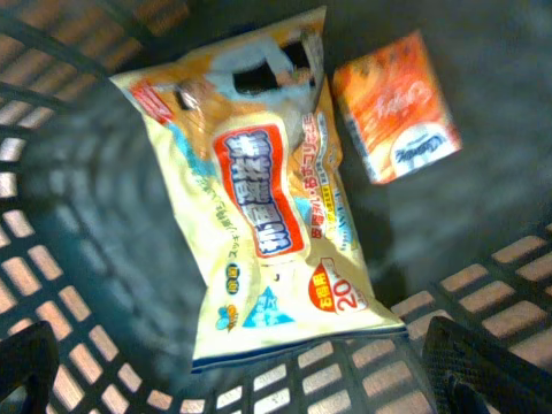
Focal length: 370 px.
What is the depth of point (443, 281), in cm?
24.5
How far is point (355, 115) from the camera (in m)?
0.224
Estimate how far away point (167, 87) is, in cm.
22.1
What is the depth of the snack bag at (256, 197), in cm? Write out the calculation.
Real size ≈ 18.7 cm
Endpoints: (218, 44), (294, 346)
Apparent size = √((294 − 218)² + (346 − 44)²) = 311 px
Depth = focal length × real size ÷ apparent size = 370 × 18.7 ÷ 311 = 22.2 cm
